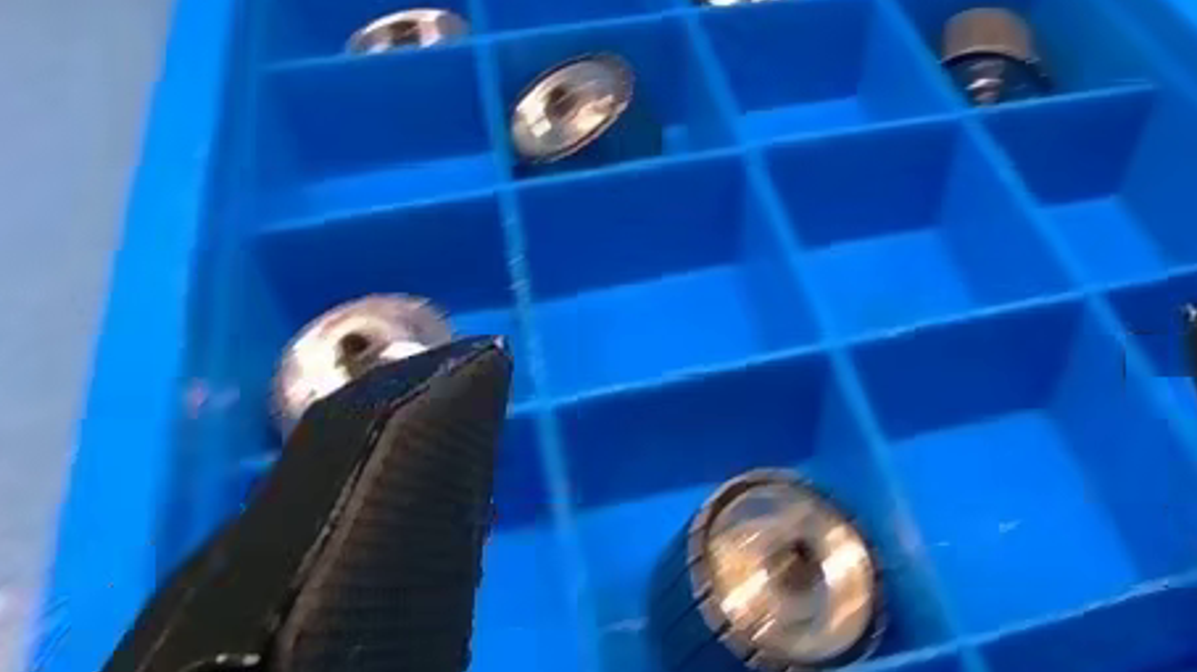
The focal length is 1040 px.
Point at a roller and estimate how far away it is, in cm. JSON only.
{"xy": [768, 573], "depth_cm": 16.6}
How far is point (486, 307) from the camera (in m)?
0.230
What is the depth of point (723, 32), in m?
0.265
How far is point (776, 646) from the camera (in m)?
0.159
